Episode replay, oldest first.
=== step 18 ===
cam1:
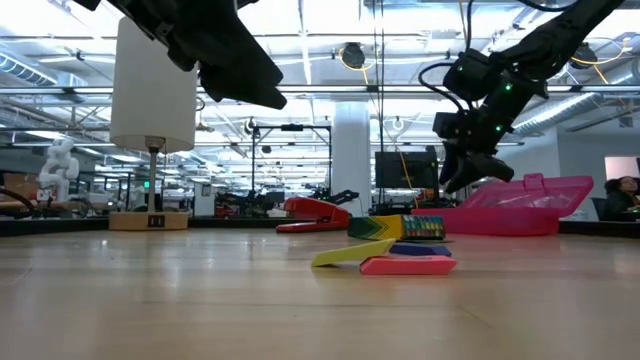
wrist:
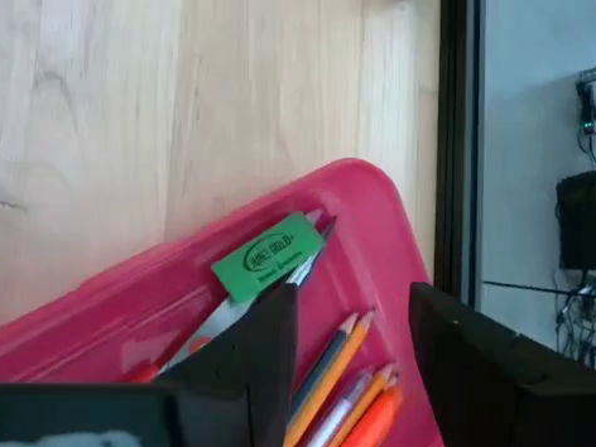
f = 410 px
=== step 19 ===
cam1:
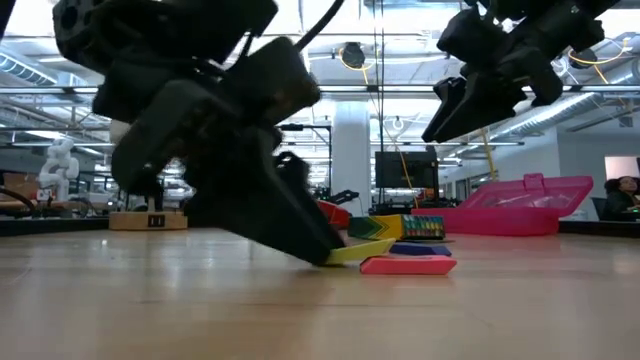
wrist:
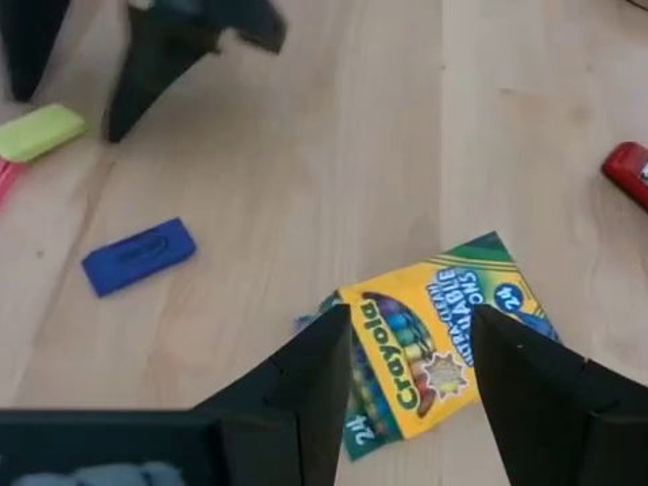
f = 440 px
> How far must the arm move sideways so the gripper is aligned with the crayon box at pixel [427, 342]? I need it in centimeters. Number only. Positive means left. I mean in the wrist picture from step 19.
-1.6
